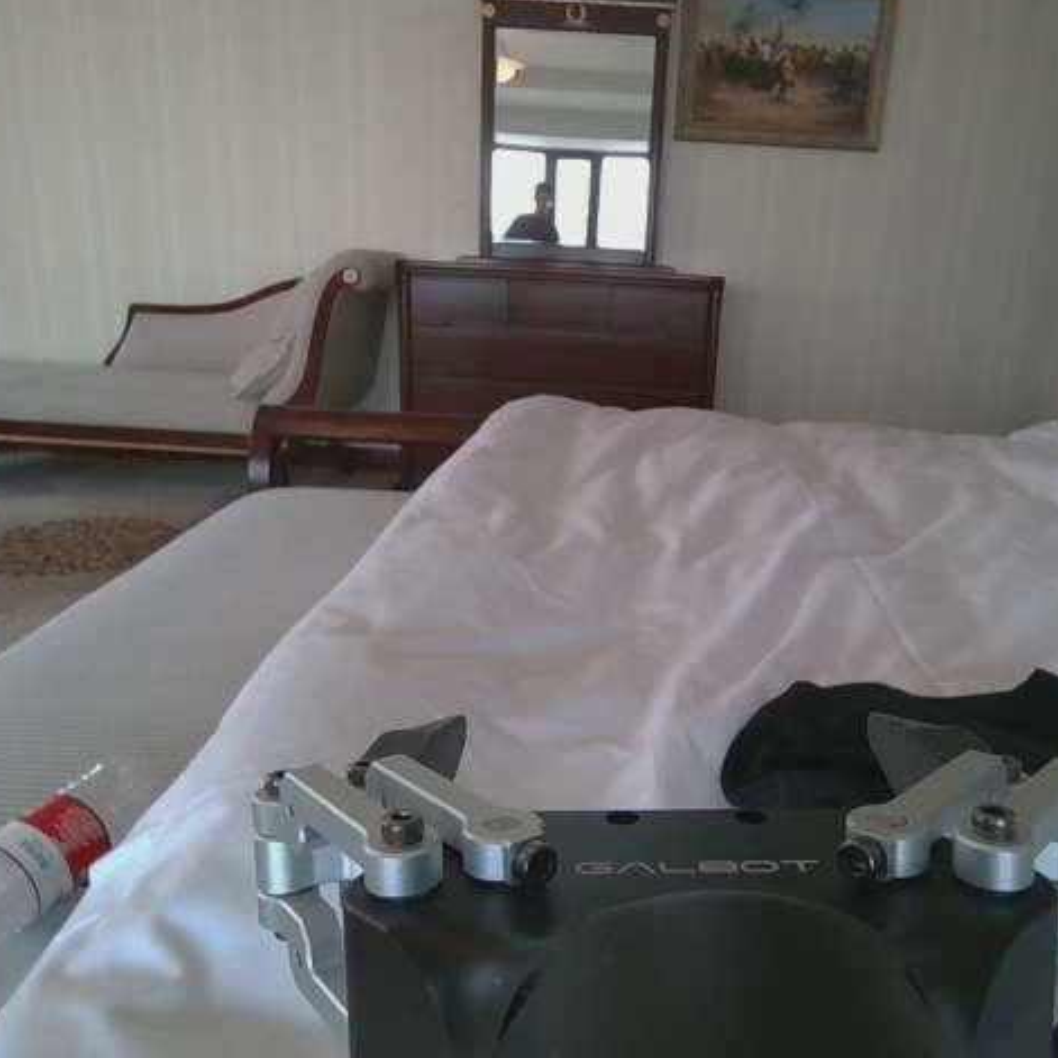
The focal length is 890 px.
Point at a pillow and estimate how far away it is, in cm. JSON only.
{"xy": [266, 362], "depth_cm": 303.6}
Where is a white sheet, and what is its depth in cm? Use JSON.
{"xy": [605, 585], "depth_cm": 79.9}
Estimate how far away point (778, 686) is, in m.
0.609
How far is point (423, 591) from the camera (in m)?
0.693
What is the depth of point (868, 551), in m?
0.923
